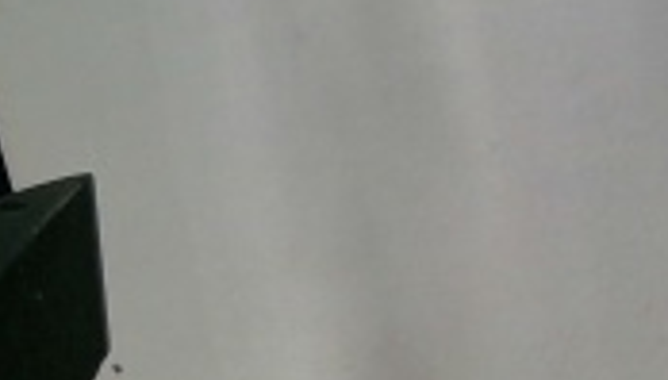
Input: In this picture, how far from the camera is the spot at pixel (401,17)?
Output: 19.5 cm.
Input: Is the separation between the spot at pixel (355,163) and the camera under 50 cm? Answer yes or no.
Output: Yes.
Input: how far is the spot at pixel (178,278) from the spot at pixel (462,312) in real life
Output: 6.9 cm.
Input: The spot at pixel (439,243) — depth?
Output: 19.9 cm.
